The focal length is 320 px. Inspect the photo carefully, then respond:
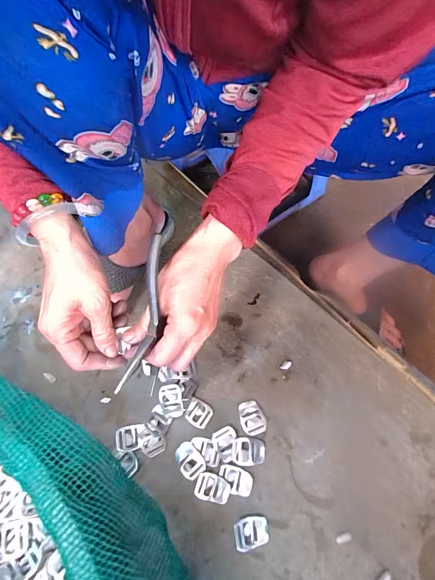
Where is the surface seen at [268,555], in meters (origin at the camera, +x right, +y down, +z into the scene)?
(0.056, 0.291, 0.350)

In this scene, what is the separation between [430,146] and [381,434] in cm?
33.1

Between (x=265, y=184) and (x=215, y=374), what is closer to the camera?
(x=265, y=184)

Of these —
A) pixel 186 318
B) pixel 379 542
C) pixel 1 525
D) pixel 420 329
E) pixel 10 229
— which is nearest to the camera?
pixel 186 318

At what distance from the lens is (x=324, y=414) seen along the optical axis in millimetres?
401

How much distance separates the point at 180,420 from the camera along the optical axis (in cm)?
40.0

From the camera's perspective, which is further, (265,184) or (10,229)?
(10,229)

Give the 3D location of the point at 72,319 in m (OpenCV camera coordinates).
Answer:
(-0.122, 0.025, 0.269)

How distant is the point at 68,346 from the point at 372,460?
368 millimetres

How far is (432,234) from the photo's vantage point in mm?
373

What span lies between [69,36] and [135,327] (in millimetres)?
214

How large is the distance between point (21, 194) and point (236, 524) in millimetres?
395

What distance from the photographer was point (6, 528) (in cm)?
30.2

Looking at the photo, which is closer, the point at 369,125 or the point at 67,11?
the point at 67,11

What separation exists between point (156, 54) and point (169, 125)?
0.091 m

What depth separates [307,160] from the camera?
29.9 cm

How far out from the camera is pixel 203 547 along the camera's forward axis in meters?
0.348

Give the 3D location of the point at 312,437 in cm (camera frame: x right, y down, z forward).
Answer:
(11.7, 18.1, 39.2)

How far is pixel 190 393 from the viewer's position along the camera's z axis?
1.336 ft

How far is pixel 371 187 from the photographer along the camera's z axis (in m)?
0.696

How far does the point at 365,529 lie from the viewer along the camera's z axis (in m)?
0.357

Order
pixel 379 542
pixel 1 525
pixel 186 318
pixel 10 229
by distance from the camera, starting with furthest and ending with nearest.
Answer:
pixel 10 229
pixel 379 542
pixel 1 525
pixel 186 318

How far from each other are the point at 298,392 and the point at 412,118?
0.329m
